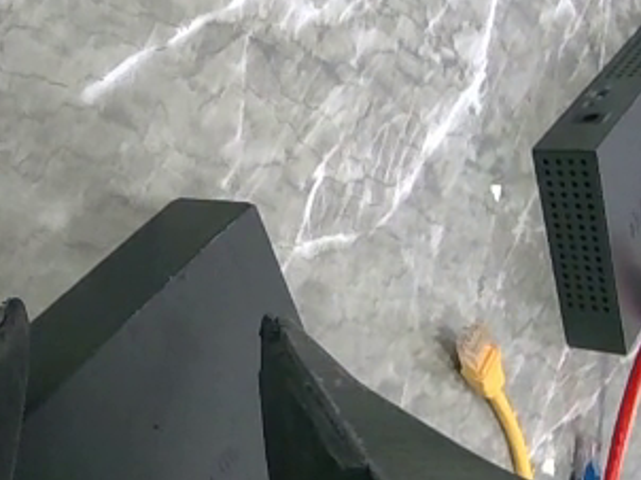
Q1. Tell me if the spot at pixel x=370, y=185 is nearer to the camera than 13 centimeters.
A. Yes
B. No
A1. B.

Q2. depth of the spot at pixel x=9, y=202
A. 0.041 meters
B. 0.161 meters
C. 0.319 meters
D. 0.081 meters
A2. B.

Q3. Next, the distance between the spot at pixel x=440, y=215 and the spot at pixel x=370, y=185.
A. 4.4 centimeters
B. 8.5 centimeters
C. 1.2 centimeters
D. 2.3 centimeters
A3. A.

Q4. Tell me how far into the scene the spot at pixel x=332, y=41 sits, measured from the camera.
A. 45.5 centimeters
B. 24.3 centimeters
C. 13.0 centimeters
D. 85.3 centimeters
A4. B.

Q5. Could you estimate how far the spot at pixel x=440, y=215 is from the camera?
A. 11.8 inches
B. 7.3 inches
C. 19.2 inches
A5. A.

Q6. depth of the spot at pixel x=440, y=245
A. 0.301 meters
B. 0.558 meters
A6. A.

